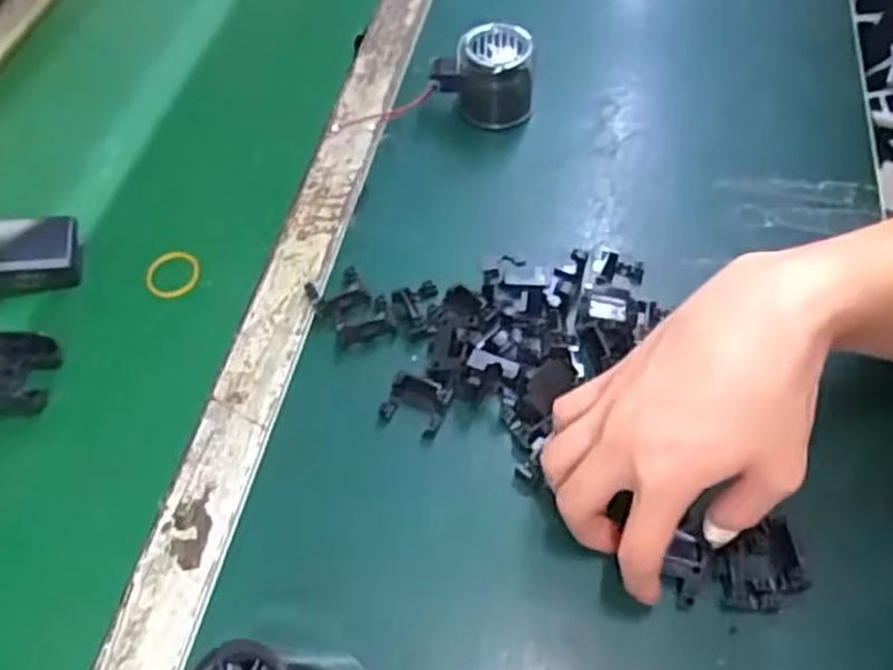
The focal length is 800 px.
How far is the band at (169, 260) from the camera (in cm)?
53.5
